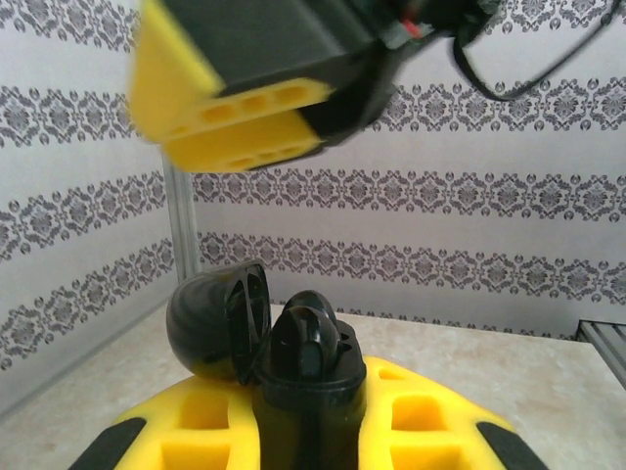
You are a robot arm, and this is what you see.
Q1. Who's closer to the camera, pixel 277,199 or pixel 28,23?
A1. Pixel 28,23.

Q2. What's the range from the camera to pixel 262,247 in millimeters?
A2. ~760mm.

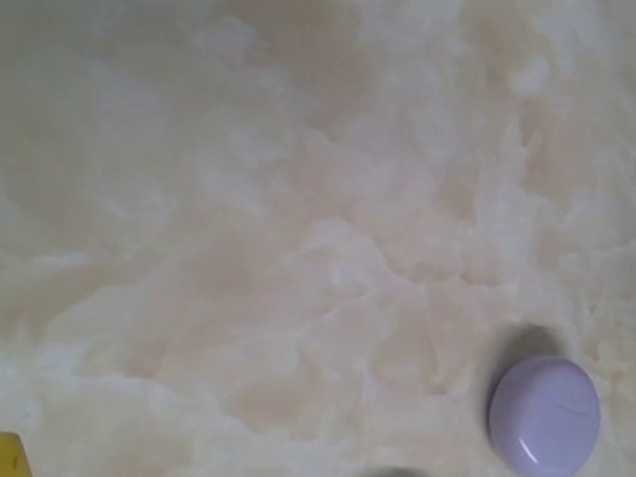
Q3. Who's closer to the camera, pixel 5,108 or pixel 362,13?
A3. Pixel 5,108.

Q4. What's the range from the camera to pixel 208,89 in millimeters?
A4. ~194mm.

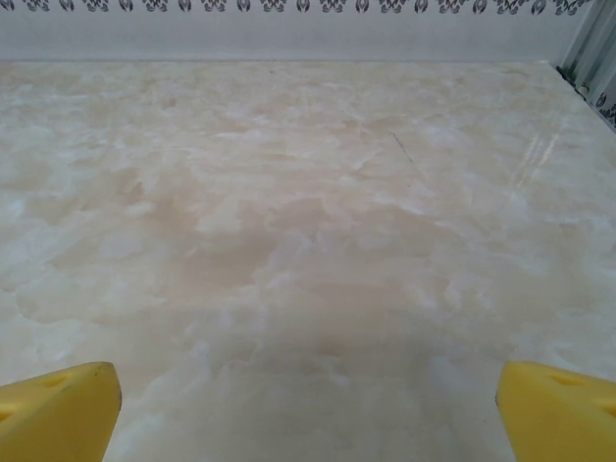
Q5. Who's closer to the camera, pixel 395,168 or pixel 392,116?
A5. Pixel 395,168.

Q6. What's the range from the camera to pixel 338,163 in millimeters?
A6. ~280mm.

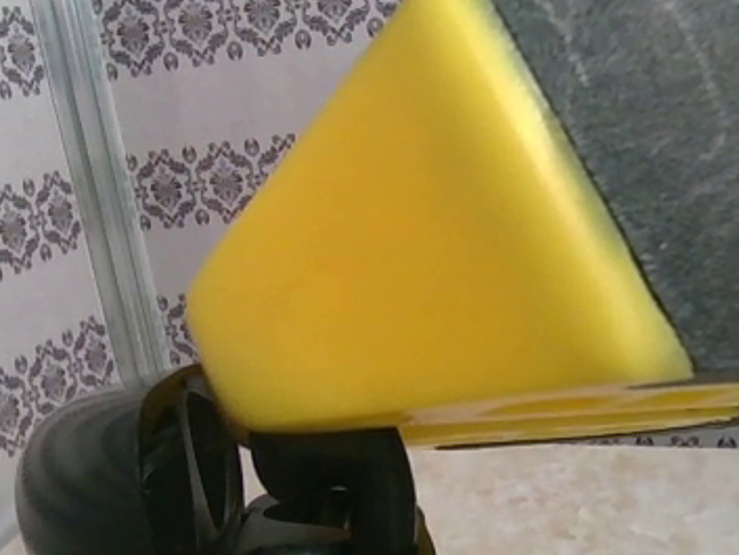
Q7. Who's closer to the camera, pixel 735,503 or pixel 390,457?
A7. Pixel 390,457.

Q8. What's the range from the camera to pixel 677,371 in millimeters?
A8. ~57mm.

